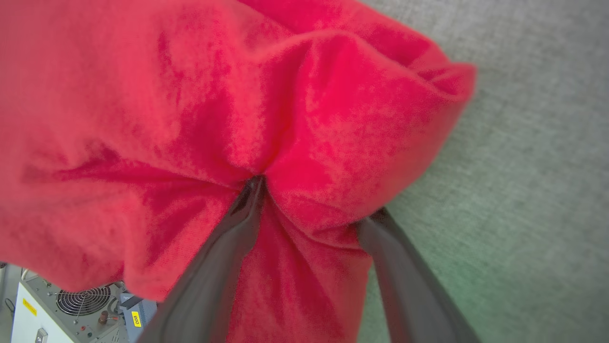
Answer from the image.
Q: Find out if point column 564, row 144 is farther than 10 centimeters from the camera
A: No.
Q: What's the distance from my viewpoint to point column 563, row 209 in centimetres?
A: Approx. 6.4 centimeters.
